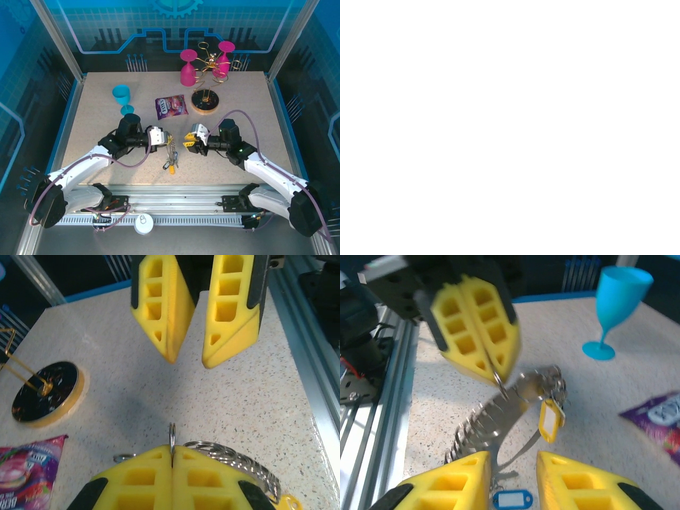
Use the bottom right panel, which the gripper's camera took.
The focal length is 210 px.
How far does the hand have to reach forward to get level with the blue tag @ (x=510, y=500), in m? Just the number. 0.096
